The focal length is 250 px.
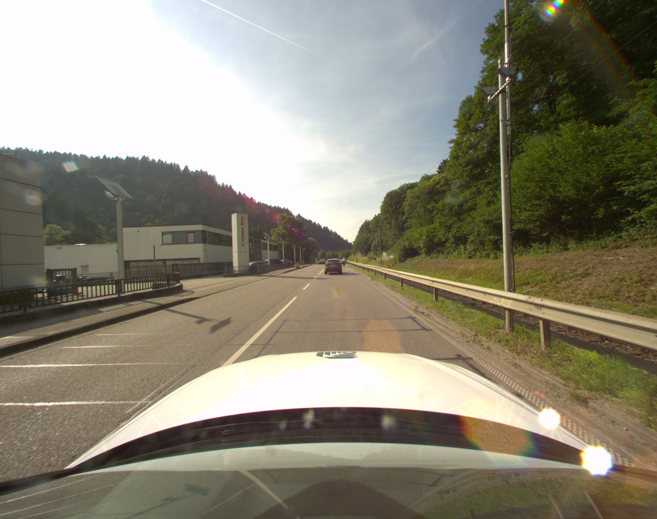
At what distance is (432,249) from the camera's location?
36.5m

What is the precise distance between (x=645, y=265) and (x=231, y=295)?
16.9 meters

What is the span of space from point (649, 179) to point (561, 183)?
10.8ft

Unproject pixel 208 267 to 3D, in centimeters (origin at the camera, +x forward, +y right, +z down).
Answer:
(3097, -1566, 123)

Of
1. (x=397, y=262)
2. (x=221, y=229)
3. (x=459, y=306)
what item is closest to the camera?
(x=459, y=306)

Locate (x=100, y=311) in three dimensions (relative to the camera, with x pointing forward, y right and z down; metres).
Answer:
(7.07, -6.68, 1.53)

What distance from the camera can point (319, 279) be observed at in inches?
719

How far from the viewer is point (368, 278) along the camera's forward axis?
17922 millimetres

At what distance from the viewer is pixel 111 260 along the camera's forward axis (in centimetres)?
2990

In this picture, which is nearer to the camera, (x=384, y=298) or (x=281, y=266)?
(x=384, y=298)

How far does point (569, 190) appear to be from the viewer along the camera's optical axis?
44.0 feet

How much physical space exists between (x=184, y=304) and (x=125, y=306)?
63.8 inches

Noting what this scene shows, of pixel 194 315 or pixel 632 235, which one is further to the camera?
pixel 632 235

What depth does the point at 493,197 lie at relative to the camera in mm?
24972

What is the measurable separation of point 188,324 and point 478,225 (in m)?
24.3

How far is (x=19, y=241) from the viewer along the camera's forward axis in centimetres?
1240

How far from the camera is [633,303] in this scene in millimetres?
8844

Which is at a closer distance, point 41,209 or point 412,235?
point 41,209

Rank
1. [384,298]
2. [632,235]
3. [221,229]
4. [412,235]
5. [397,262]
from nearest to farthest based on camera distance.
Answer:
[384,298]
[632,235]
[221,229]
[412,235]
[397,262]

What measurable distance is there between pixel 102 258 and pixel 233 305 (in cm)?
3297

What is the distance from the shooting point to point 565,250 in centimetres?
1518

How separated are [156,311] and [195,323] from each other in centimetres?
268

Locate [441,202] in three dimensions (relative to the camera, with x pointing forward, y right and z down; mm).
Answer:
(30836, 13577, -6931)
